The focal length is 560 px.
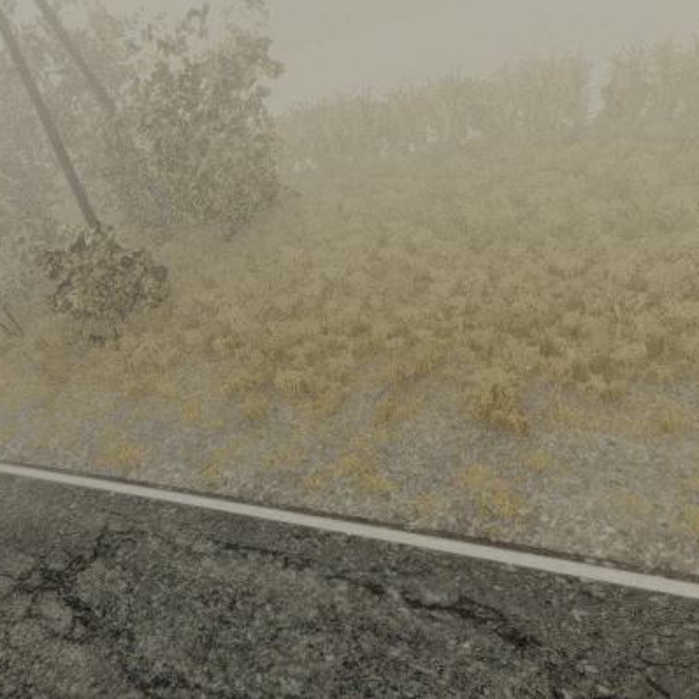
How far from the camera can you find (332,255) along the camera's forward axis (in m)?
13.3

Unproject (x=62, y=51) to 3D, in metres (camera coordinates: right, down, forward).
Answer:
(-8.78, -9.04, 16.45)

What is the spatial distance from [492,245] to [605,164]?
440 centimetres

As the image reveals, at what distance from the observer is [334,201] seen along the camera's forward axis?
1557 centimetres

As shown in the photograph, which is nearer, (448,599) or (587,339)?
(448,599)

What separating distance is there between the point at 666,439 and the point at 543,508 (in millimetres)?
1828

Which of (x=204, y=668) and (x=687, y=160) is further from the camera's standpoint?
(x=687, y=160)

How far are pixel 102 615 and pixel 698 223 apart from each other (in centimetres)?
1154

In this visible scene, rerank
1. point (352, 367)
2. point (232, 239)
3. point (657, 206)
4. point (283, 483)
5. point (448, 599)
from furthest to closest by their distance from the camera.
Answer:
point (232, 239)
point (657, 206)
point (352, 367)
point (283, 483)
point (448, 599)

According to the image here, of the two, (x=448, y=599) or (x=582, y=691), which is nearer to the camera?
(x=582, y=691)

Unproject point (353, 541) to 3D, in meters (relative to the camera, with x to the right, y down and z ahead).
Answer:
(0.02, 2.36, 6.86)

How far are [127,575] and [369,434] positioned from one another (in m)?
3.88

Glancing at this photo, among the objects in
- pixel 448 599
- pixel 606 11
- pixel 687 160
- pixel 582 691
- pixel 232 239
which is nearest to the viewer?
pixel 582 691

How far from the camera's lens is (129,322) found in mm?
13762

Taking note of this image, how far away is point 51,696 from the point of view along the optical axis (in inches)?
231

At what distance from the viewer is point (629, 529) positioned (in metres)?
6.50

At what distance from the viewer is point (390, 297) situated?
1145 cm

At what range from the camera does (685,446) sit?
725 cm

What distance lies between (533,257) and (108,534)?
9.06 metres

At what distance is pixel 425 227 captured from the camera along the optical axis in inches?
523

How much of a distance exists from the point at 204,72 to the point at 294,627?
12.1m

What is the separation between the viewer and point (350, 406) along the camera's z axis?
30.0ft
